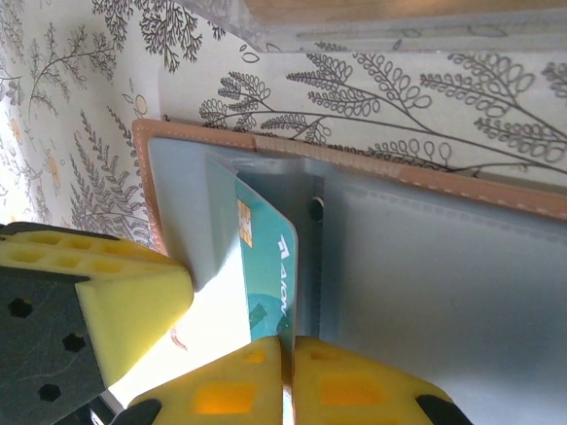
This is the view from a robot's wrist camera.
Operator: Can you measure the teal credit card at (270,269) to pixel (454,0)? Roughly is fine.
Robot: 7 cm
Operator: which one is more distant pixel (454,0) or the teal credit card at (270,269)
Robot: the teal credit card at (270,269)
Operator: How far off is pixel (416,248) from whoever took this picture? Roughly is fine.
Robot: 8 cm
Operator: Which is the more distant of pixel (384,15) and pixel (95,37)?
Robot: pixel (95,37)
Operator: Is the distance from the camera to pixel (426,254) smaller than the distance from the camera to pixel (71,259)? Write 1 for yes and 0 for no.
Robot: 1
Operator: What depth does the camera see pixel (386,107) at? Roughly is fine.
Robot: 8 cm
